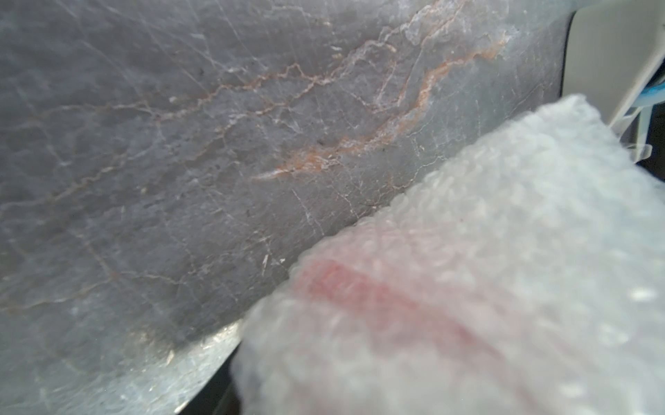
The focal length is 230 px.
**At what distance from the camera does the spot at pixel column 304, row 107 appear?**
3.9 in

**Estimate the camera's range to the spot at pixel column 446, row 89.**
5.3 in

**I need the depth offset of the spot at pixel column 426, row 58 relative to the spot at pixel column 90, row 52, please.**
2.2 in

**What distance is the spot at pixel column 150, row 39 from the camera at?**
2.9 in

